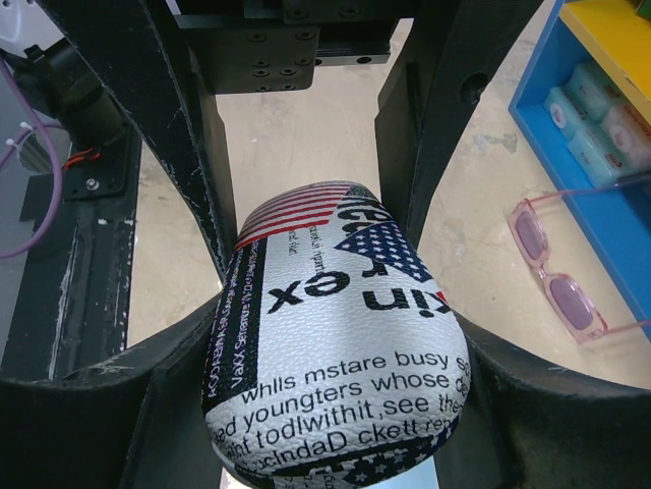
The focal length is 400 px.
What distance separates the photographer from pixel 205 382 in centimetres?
8.8

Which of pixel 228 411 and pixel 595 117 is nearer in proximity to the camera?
pixel 228 411

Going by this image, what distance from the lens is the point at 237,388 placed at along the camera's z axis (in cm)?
8.0

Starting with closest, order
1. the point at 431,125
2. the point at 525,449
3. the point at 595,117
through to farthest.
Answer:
1. the point at 525,449
2. the point at 431,125
3. the point at 595,117

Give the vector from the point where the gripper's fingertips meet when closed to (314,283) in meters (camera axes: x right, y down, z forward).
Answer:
(-0.003, -0.010, -0.050)

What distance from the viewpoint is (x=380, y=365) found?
0.077 meters

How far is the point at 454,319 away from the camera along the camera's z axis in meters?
0.095

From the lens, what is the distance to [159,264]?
0.422 m

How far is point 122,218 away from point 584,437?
484 millimetres

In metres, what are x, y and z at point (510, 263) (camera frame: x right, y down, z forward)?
(0.182, 0.013, 0.412)

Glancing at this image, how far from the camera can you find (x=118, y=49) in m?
0.089

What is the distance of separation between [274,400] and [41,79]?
45.0cm

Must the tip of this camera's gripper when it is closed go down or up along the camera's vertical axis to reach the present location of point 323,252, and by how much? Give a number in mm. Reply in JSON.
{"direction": "up", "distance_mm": 17}

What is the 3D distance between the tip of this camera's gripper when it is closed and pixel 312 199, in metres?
0.038

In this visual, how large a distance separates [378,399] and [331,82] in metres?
0.547

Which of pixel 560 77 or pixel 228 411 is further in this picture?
pixel 560 77

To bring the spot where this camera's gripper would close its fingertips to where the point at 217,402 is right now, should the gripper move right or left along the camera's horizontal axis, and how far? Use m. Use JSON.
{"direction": "left", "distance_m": 0.022}

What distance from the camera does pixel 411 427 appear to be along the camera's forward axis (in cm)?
7.2

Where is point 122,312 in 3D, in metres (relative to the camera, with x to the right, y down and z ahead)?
(-0.210, 0.061, 0.395)

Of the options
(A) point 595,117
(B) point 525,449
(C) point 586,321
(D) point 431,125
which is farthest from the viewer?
(A) point 595,117

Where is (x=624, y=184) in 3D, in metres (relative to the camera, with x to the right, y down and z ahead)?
(0.315, -0.071, 0.428)

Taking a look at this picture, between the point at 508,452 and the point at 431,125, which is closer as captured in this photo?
the point at 508,452

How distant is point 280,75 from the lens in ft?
0.493

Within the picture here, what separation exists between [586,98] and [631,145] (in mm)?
82

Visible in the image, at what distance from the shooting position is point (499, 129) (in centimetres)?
50.2

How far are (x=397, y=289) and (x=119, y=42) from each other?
0.083 metres

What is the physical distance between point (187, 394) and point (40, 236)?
1.407ft
